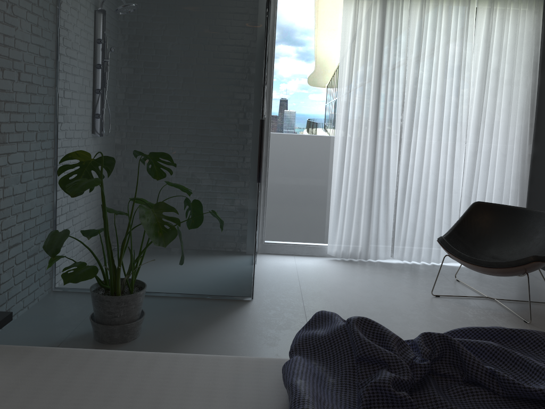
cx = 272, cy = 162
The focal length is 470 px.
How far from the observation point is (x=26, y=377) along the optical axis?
4.69 feet

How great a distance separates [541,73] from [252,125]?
9.41 ft

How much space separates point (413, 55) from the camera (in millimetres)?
4335

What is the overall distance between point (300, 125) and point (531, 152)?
7.12 feet

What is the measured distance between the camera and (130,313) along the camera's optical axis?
2.58m

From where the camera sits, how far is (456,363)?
53.5 inches

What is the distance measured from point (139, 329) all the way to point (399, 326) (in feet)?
5.26

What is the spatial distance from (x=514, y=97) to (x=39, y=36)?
156 inches

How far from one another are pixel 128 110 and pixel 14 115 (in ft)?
2.36

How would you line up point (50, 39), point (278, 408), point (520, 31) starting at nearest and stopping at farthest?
1. point (278, 408)
2. point (50, 39)
3. point (520, 31)

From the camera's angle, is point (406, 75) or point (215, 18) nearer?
point (215, 18)

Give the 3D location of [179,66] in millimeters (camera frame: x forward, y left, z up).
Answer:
(3176, 627, 646)

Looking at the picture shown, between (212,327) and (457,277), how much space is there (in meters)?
2.35

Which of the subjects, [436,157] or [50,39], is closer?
[50,39]

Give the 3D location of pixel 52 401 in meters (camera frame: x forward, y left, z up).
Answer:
(1.32, 0.62, -0.67)

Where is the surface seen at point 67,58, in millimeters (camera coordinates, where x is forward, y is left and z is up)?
(3164, 1377, 697)

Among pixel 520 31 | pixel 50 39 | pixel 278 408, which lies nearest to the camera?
pixel 278 408

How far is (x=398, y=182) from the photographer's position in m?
4.41

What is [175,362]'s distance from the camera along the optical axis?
1561 millimetres

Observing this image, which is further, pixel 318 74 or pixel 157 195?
pixel 318 74

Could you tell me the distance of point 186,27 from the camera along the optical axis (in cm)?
316

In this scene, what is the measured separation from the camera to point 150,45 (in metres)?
3.16

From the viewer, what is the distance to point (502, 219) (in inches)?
151
